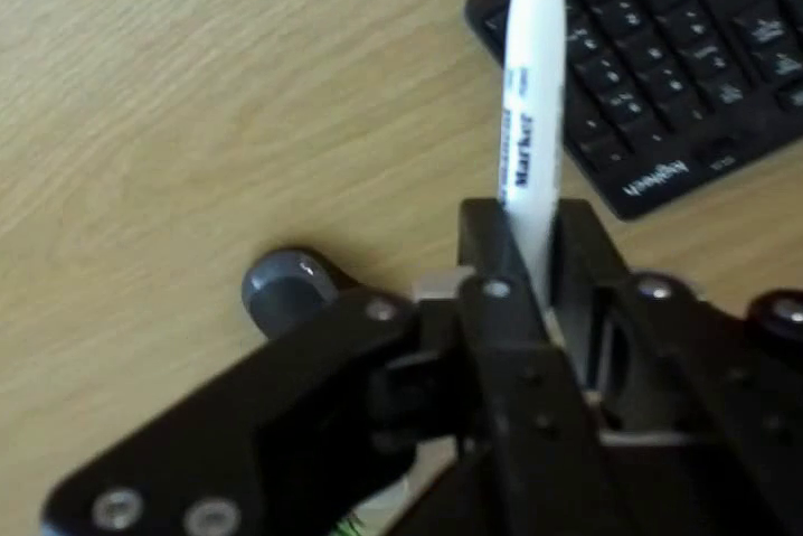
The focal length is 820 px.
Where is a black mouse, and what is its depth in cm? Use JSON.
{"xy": [292, 283], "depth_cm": 44.2}
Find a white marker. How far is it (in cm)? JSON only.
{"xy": [531, 127], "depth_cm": 16.0}
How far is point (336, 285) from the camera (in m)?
0.446
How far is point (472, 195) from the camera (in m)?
0.431
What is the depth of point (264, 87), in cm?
39.9
